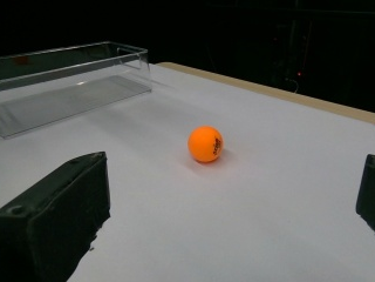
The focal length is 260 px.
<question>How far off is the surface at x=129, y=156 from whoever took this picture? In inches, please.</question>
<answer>Estimated at 12.3 in.</answer>
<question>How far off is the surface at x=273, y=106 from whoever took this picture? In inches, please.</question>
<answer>Estimated at 16.3 in.</answer>
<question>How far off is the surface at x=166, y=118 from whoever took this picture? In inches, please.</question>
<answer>Estimated at 15.7 in.</answer>
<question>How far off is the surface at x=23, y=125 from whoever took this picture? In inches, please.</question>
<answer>Estimated at 15.3 in.</answer>
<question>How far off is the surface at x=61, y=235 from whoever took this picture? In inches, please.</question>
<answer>Estimated at 2.5 in.</answer>
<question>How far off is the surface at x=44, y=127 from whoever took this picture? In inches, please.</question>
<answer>Estimated at 15.6 in.</answer>
